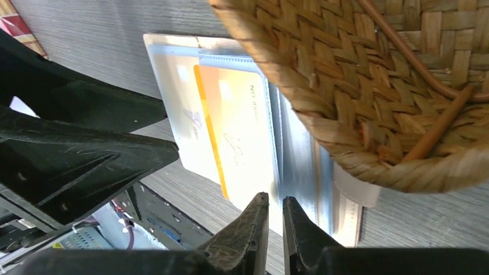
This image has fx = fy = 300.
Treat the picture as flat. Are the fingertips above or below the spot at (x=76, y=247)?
above
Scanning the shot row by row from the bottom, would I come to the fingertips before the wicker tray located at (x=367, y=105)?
yes
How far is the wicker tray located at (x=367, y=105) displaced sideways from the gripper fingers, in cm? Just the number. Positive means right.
+2.4
